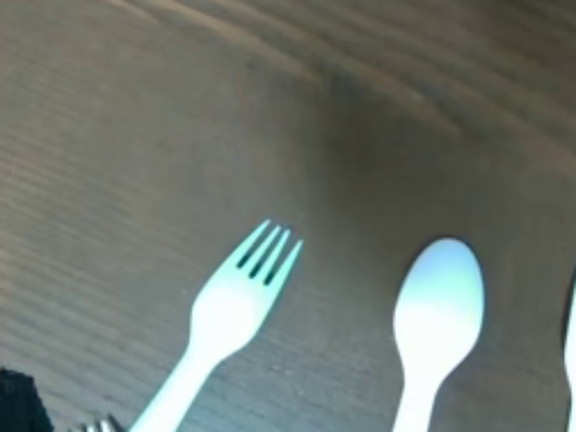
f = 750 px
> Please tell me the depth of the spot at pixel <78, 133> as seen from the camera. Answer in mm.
314 millimeters
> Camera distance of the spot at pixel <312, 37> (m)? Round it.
0.31 meters
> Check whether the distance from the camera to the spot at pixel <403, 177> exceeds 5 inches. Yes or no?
yes
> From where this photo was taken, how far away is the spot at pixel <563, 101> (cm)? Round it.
30 centimeters
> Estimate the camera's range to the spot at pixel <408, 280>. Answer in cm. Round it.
29 centimeters
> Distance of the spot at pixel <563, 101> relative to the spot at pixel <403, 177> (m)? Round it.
0.08 meters
